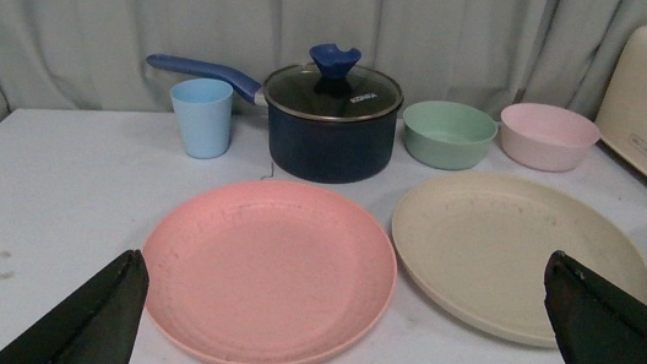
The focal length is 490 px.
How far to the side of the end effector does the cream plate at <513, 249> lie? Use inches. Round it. 8in right.
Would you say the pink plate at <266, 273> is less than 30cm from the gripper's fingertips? No.
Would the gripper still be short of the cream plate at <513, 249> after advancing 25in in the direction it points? No.
